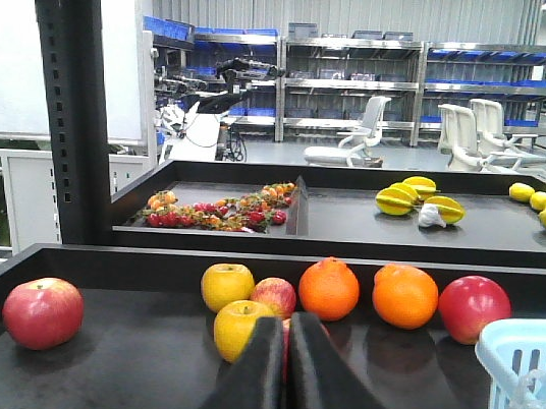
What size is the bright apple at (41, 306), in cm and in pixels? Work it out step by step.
Physical span ≈ 8.8 cm
Opposite edges: (34, 280), (53, 346)
Span in the image = √((53 − 34)² + (346 − 280)²) = 69 px
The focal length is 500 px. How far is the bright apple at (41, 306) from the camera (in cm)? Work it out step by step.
Depth = focal length × physical span / span in the image = 500 × 8.8 / 69 = 63.8 cm
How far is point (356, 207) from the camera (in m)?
1.375
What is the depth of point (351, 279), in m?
0.740
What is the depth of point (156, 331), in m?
0.701
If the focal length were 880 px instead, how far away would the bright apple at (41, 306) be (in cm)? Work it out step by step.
Depth = focal length × physical span / span in the image = 880 × 8.8 / 69 = 112.2 cm
